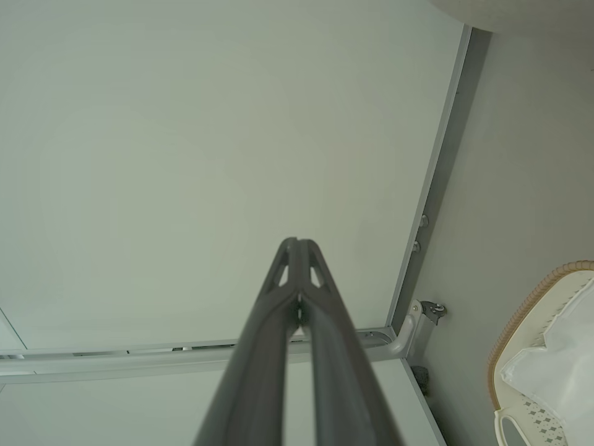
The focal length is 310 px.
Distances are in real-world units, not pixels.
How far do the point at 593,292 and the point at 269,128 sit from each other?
58.2cm

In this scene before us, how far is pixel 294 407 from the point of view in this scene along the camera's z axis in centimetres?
75.4

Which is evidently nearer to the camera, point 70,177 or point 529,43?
point 529,43

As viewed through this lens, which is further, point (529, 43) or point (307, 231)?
point (307, 231)

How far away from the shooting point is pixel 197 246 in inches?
30.48

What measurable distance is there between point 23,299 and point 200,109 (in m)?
0.726

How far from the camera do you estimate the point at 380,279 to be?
0.912 m

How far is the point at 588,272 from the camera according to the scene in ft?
1.102

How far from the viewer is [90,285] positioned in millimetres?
794

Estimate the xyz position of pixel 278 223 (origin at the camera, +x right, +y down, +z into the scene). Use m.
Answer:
(-0.046, 0.003, 0.772)

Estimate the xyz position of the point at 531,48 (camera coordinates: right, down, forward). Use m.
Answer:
(0.417, -0.310, 0.532)

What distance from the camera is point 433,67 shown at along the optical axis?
0.624 m

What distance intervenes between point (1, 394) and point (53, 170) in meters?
0.647

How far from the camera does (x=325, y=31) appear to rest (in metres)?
0.572

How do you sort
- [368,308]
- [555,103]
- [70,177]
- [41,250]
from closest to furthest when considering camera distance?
1. [555,103]
2. [70,177]
3. [41,250]
4. [368,308]

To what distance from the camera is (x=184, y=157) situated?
2.154 ft

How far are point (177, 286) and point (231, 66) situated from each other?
1.890ft

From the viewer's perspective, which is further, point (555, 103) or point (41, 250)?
point (41, 250)

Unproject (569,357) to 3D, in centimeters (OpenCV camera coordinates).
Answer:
(37.6, 18.5, 41.5)

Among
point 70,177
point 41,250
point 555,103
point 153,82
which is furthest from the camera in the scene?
point 41,250

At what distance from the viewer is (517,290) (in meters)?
0.586

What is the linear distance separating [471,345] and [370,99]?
0.612m

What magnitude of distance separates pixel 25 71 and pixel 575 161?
96.1cm
